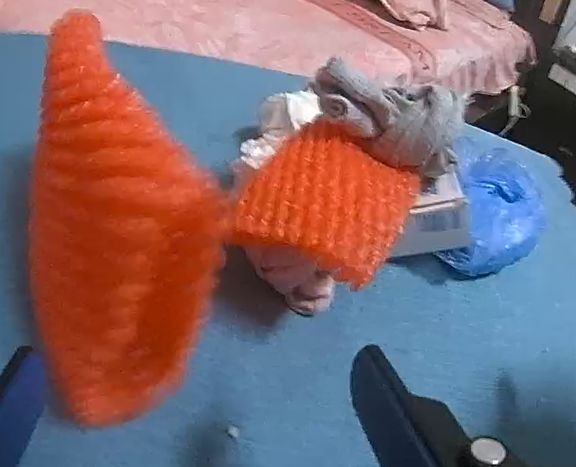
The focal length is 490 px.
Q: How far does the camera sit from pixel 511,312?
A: approximately 0.264 m
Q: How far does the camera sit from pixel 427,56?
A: approximately 0.936 m
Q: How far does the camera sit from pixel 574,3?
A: approximately 1.688 m
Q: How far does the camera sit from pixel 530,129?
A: approximately 1.733 m
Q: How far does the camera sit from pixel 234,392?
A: approximately 0.180 m
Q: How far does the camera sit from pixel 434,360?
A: approximately 0.221 m
